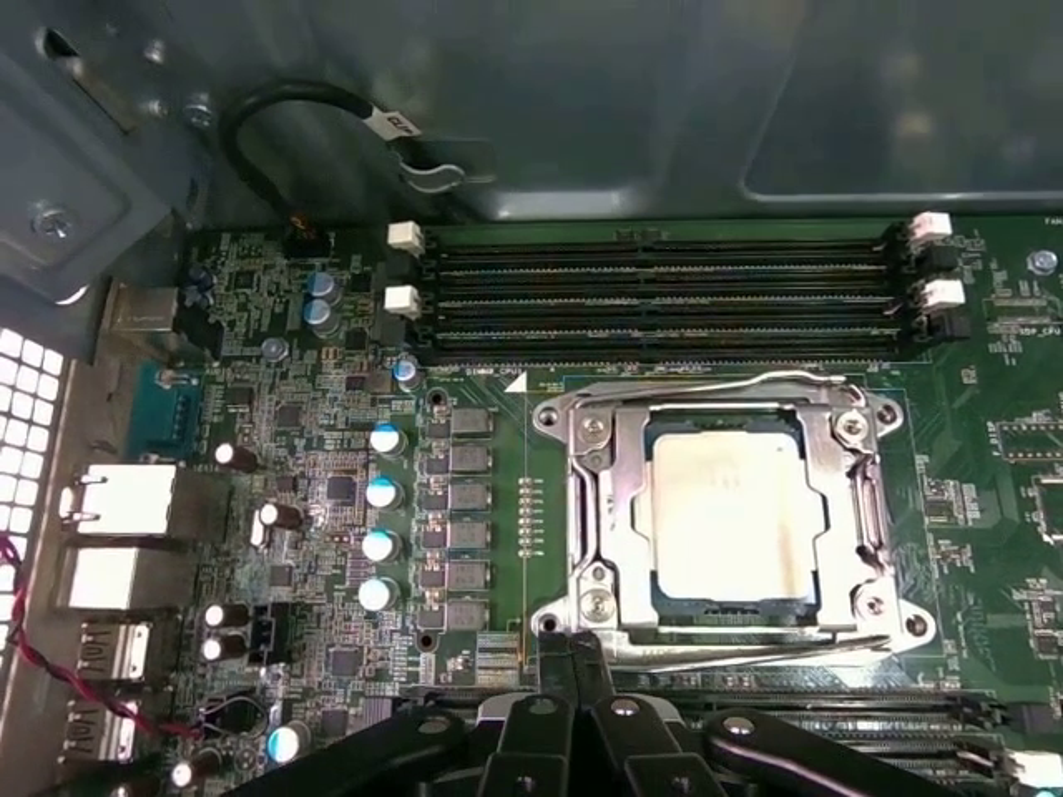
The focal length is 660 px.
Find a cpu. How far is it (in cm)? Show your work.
Location: (733, 508)
Edge pixels: (729, 430), (729, 600)
Size in the image = 600 - 430 = 170 px
Real size ≈ 4.3 cm
Distance = focal length * real size / size in the image = 660 * 4.3 / 170 = 16.7 cm
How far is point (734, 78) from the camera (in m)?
0.150
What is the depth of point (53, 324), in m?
0.154
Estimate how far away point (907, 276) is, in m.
0.181
